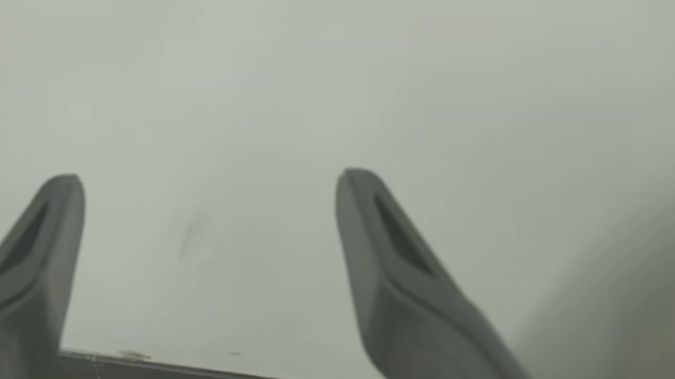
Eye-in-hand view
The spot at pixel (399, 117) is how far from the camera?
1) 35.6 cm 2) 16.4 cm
1)
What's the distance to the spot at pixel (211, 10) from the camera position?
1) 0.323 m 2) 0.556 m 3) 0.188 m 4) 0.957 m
1)
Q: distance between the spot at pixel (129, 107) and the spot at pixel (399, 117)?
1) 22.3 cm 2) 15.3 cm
2)
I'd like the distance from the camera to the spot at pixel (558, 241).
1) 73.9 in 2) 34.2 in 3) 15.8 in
3)
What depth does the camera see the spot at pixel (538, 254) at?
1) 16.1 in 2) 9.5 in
1)
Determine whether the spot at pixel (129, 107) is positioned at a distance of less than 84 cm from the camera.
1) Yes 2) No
1)
